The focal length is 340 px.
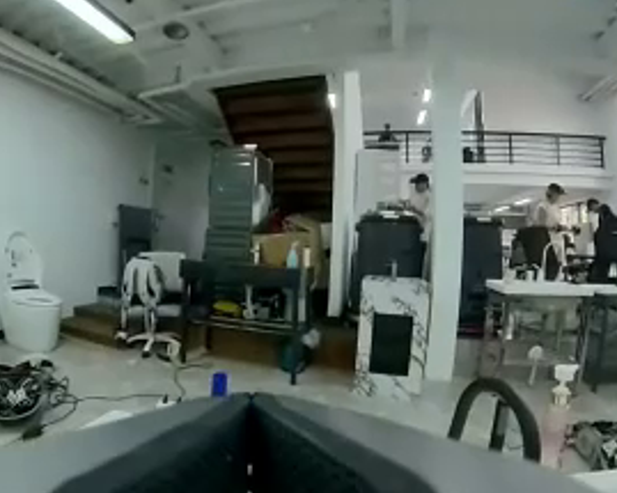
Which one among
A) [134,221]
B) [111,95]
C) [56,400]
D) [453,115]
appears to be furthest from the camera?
[134,221]

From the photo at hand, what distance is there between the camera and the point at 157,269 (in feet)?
9.479

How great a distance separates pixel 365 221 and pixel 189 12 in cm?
233.8

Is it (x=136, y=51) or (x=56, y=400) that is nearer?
(x=56, y=400)

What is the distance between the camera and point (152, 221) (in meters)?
4.503

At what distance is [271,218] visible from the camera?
349.5 centimetres

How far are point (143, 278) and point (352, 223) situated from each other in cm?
217.1

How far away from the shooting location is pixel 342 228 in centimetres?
332.3

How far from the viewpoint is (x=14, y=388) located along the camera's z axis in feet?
4.854

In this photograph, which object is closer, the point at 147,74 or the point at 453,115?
the point at 453,115

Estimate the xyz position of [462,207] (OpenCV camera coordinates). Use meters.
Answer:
(1.280, -0.312, 2.813)

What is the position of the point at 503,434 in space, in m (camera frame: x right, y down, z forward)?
(0.399, 0.375, 0.625)

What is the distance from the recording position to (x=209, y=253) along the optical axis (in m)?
3.536

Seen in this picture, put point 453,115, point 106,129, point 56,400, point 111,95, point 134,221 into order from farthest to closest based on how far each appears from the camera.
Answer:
1. point 134,221
2. point 106,129
3. point 111,95
4. point 453,115
5. point 56,400

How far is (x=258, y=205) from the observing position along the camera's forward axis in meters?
3.531

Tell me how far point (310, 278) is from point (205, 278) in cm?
89.8

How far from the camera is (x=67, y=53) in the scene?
2784 millimetres

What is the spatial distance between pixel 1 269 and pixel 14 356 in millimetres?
861

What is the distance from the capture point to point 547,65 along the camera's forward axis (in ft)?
8.786

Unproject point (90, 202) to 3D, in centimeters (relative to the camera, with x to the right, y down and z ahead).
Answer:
(-254.8, -50.1, 355.5)

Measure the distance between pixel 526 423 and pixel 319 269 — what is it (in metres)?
2.960

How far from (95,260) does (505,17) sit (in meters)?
4.944

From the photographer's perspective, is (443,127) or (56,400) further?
(443,127)
